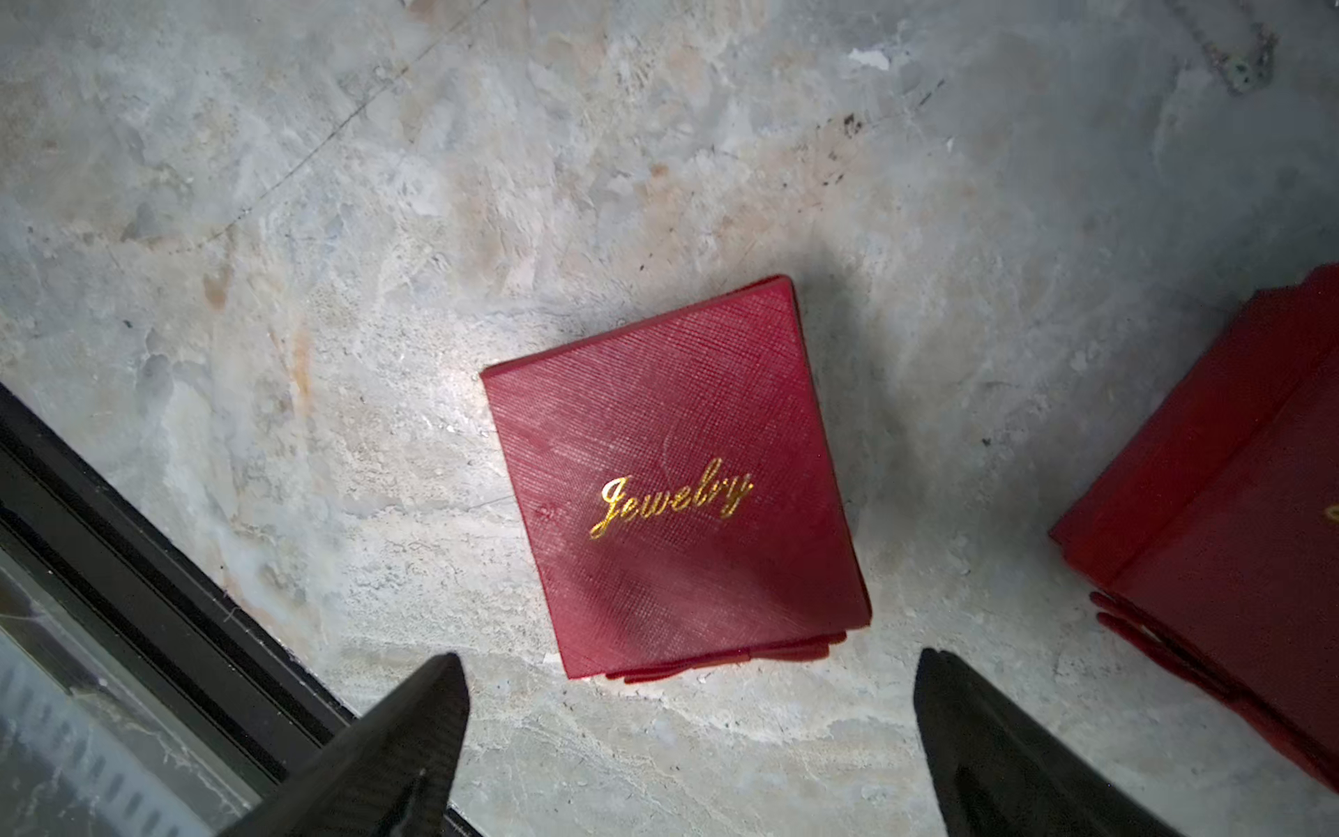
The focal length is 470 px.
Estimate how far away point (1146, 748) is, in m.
0.143
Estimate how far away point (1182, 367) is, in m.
0.130
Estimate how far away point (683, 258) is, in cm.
14.7
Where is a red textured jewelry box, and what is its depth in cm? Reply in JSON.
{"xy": [657, 423], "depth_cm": 12.1}
